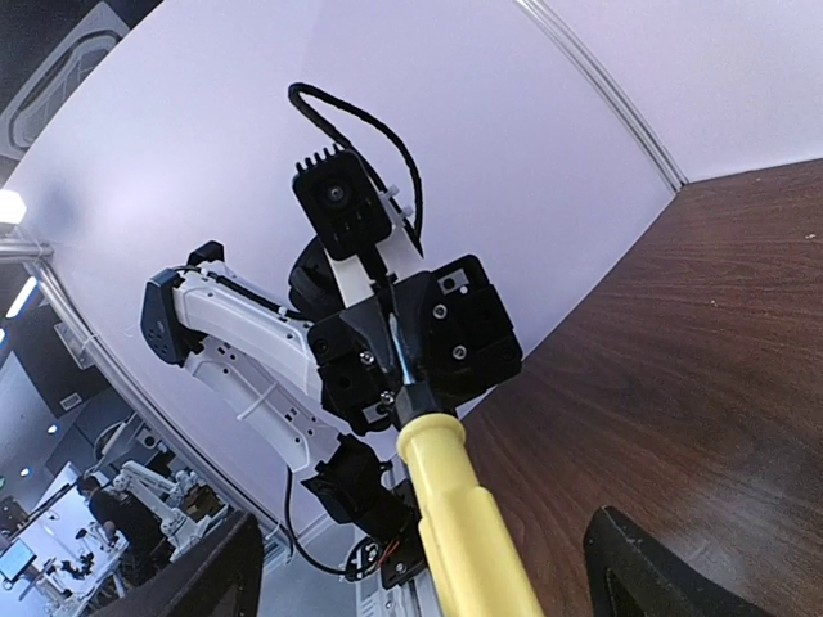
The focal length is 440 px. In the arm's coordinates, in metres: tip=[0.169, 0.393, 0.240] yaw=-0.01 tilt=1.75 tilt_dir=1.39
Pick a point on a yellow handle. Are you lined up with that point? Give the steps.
Yellow handle: at (481, 581)
Where the gripper would land if it went straight down: (424, 539)
Error right in the picture ≈ 0.012 m
Error up in the picture ≈ -0.022 m
Picture right, in the arm's axes = (cos(yaw), sin(yaw)) = (cos(-0.01), sin(-0.01)) = (1.000, -0.010)
Picture up, in the arm's axes = (-sin(yaw), cos(yaw)) = (0.010, 1.000)
Move = error right × picture right + error up × picture up = 0.012 × (1.000, -0.010) + (-0.022) × (0.010, 1.000) = (0.012, -0.022) m
Target = tip + move = (0.169, 0.393) + (0.012, -0.022) = (0.181, 0.371) m
Length of the move = √(0.012² + (-0.022)²) = 0.025 m
Lined up (within 0.02 m)? 0.025 ≥ 0.02, so no
